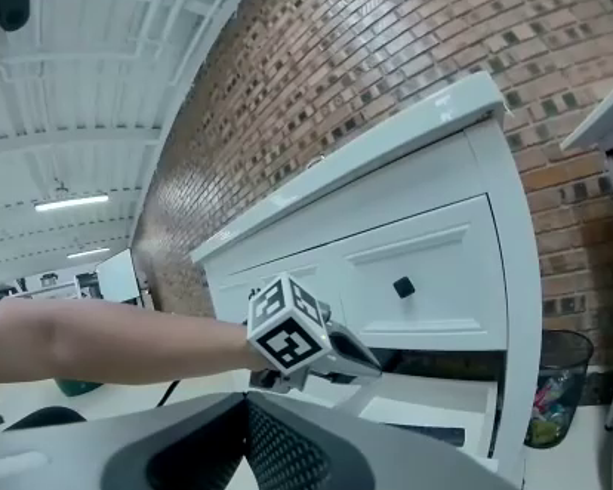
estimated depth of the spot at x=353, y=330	450 millimeters
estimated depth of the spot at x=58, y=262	3163 millimeters
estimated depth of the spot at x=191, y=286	2253 millimeters
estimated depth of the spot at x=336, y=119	938 millimeters
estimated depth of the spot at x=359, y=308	440 millimeters
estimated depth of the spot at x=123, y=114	2082 millimeters
